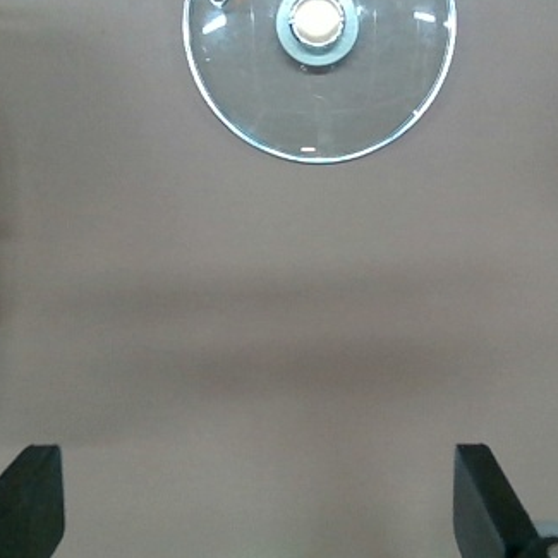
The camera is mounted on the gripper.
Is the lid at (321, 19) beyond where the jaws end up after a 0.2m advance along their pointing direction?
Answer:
Yes
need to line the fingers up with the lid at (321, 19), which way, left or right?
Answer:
Pretty sure it's right.
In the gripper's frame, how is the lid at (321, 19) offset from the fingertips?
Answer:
Move 0.026m right, 0.184m up and 0.409m forward.
